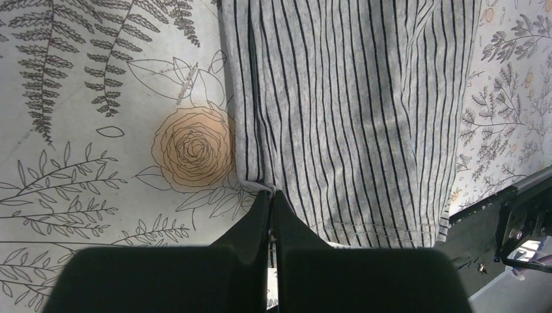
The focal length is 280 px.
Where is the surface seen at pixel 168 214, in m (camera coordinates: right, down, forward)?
(-0.051, 0.025, 0.130)

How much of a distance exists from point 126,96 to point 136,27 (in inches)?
1.03

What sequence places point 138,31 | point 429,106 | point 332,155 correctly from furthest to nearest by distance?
point 429,106, point 332,155, point 138,31

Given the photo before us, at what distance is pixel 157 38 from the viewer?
109 mm

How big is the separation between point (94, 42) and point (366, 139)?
0.472ft

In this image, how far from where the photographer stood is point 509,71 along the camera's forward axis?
0.781ft

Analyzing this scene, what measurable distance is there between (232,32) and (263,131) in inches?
1.86

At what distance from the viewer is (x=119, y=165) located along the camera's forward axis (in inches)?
4.52

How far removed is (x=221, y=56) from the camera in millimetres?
122

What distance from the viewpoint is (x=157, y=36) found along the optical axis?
0.357 feet

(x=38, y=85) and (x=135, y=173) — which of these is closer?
(x=38, y=85)

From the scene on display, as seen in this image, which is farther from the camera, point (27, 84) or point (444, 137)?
point (444, 137)

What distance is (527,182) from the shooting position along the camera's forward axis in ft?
1.055

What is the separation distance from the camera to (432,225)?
8.84 inches

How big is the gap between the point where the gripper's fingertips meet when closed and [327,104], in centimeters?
5.9

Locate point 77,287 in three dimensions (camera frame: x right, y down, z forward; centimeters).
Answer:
(-2.3, 1.4, 3.1)

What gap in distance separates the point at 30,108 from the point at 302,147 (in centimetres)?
11.5

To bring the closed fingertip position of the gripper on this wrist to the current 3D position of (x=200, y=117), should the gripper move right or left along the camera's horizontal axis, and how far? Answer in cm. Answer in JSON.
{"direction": "left", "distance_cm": 3.2}

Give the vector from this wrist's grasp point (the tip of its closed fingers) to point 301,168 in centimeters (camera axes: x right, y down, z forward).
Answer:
(1.5, -1.4, 0.7)

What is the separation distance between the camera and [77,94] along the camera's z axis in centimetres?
10.2

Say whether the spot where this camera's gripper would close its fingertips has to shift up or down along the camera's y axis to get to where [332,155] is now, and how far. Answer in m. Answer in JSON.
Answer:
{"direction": "up", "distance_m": 0.021}

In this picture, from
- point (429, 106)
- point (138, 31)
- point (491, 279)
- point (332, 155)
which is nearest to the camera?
point (138, 31)

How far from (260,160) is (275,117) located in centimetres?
2.3

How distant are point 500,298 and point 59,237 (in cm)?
49.6

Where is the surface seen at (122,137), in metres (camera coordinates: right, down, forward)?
(-0.063, -0.009, 0.113)

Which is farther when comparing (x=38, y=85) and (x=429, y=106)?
(x=429, y=106)

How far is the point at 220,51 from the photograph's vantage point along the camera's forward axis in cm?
12.2
